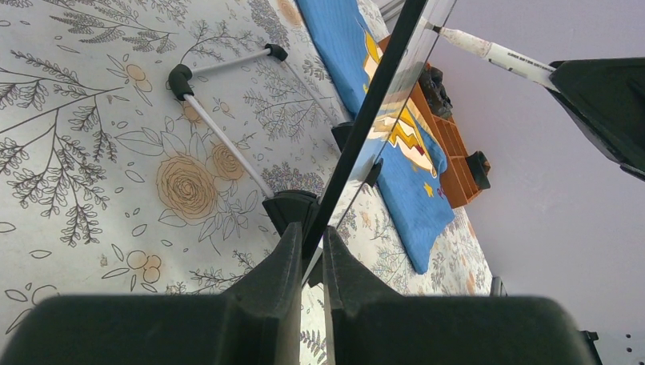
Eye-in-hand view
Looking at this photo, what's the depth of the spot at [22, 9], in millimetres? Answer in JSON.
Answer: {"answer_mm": 159}
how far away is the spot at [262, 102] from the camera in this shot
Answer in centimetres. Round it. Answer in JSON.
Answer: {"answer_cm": 29}
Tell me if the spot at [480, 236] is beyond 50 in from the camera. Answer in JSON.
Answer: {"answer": false}
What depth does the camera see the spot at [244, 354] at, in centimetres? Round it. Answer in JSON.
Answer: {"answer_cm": 4}
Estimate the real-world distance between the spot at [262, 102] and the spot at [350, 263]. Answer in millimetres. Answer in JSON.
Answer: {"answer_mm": 222}
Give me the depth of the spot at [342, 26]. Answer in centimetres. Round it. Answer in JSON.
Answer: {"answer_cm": 50}
